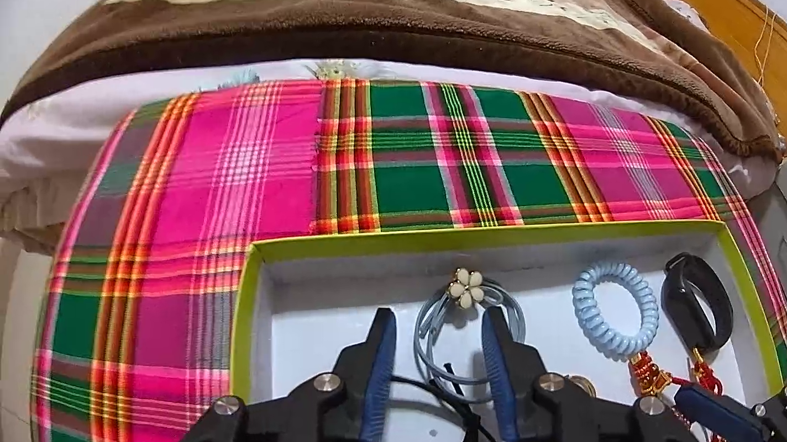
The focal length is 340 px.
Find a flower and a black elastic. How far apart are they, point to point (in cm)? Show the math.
Flower: at (465, 289), depth ≈ 13.5 cm
Black elastic: at (471, 421), depth ≈ 11.4 cm
Offset in the image plane ≈ 4.8 cm
Depth offset = 13.5 - 11.4 = 2.1 cm
Total distance = √(offset in the image plane² + depth offset²) = √(4.8² + 2.1²) = 5.2 cm
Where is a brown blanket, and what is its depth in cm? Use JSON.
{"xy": [551, 8], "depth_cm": 60.0}
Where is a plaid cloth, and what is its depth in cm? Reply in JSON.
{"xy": [194, 177], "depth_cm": 15.5}
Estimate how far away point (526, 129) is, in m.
0.220
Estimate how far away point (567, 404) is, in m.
0.068
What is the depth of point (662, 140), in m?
0.259
